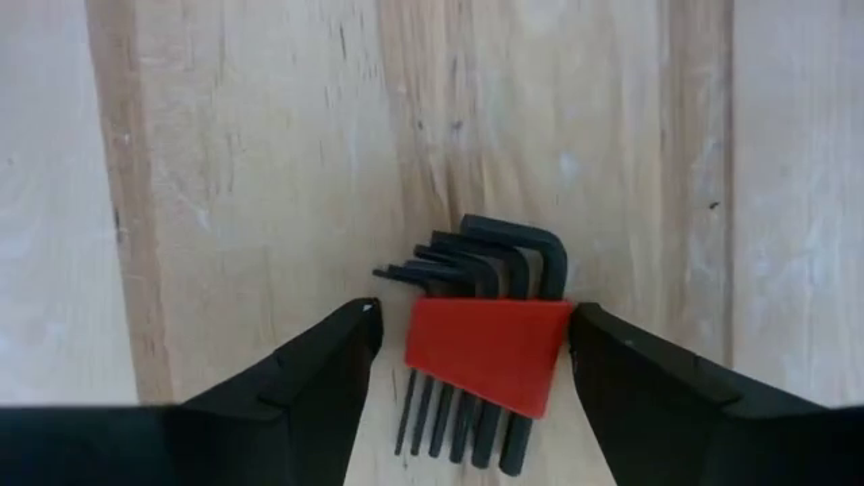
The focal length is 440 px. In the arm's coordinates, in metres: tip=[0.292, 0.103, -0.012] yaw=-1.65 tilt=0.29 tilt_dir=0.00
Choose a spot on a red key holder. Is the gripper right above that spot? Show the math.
Red key holder: pixel (483, 343)
Where the gripper would land: (476, 323)
Gap right in the image ≈ 0.001 m
Gap up in the image ≈ -0.002 m
Image right, in the arm's axes = (cos(yaw), sin(yaw)) = (cos(-1.65), sin(-1.65)) = (-0.079, -0.997)
Image up, in the arm's axes = (-sin(yaw), cos(yaw)) = (0.997, -0.079)
Move = gap right × image right + gap up × image up = 0.001 × (-0.079, -0.997) + (-0.002) × (0.997, -0.079) = (-0.002, -0.001) m
Goal = tip + move = (0.292, 0.103) + (-0.002, -0.001) = (0.290, 0.102) m
Distance to move = √((-0.002)² + (-0.001)²) = 0.002 m
Lined up (within 0.02 m)? 0.002 < 0.02, so yes
